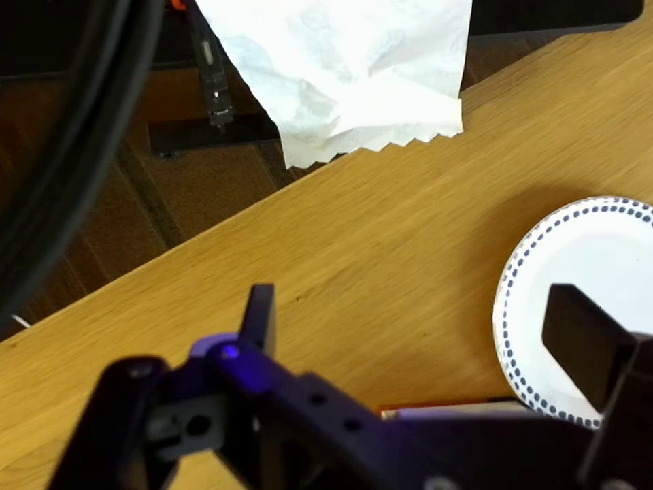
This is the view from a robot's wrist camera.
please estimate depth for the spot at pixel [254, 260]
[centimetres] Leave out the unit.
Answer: 51.5
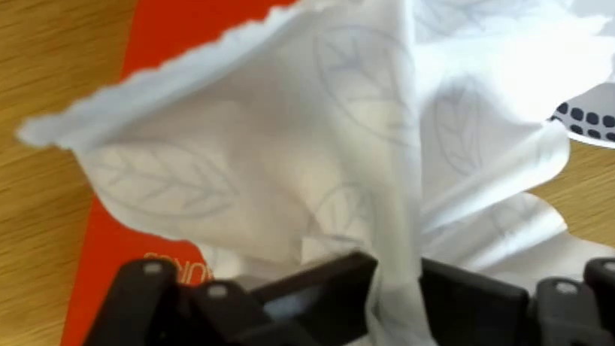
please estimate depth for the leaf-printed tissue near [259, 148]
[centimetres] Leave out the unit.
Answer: 15.4
